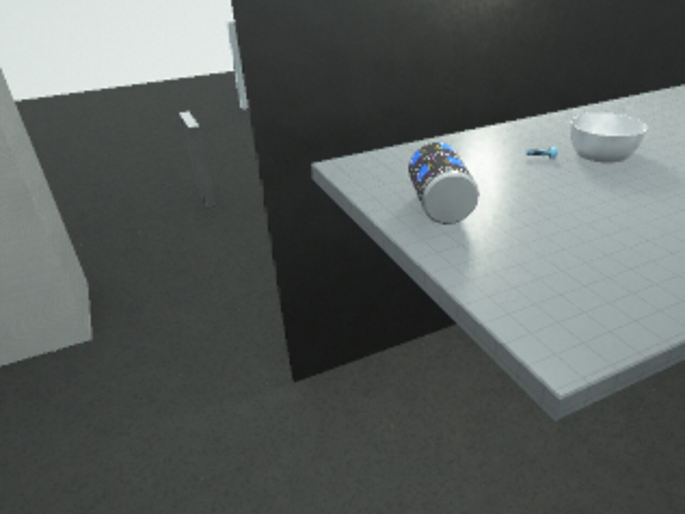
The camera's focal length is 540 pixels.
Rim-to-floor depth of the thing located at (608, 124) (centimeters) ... 4.6
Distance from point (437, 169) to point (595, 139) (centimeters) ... 31.1
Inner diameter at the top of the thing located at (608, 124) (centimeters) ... 11.1
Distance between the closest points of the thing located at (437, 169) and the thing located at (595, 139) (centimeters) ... 22.4
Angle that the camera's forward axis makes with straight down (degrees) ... 58
